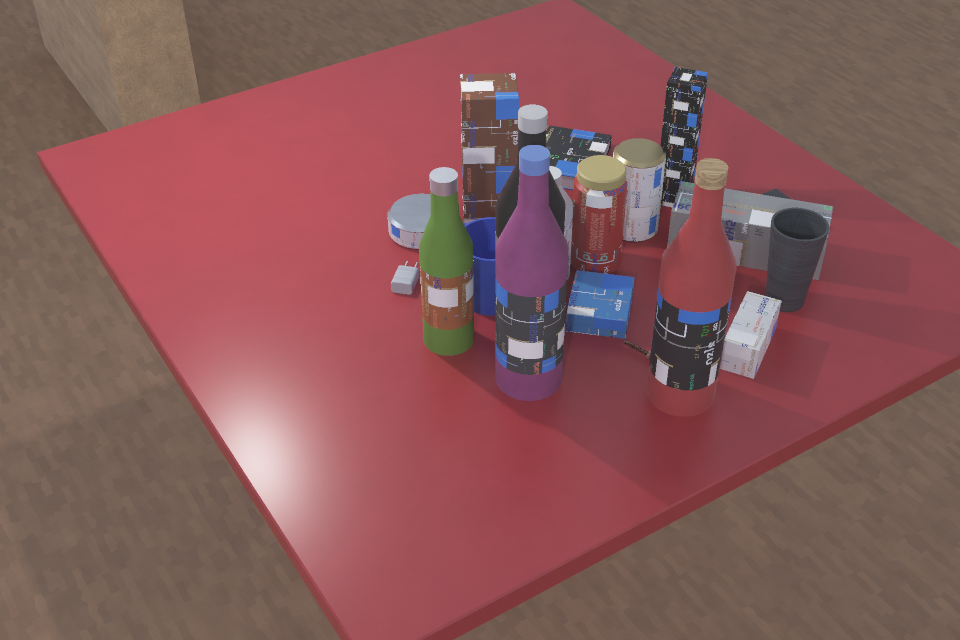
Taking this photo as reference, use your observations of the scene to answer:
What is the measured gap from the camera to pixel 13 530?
7.125ft

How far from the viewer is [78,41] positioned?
3.12 meters

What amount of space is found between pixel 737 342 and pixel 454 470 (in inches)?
13.88

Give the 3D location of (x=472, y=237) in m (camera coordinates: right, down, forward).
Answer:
(-0.009, -0.101, 1.462)

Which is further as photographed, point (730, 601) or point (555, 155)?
point (730, 601)

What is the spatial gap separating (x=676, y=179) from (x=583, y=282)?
0.779 ft

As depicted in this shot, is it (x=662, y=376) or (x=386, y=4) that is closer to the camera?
(x=662, y=376)

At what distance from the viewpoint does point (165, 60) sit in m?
2.98

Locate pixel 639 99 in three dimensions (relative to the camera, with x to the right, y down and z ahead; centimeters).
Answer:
(24.5, -33.8, 183.2)

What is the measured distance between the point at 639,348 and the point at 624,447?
0.501 feet

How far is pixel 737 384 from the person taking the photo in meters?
1.35

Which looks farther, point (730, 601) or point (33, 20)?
point (33, 20)

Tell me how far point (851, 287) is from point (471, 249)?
500mm

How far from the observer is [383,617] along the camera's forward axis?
3.657 feet

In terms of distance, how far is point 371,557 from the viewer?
116.8cm

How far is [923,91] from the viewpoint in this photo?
3346 mm

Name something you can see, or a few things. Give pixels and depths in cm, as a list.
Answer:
- box [487,139]: 149.7 cm
- charger [405,279]: 147.1 cm

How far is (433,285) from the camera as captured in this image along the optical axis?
4.352 feet
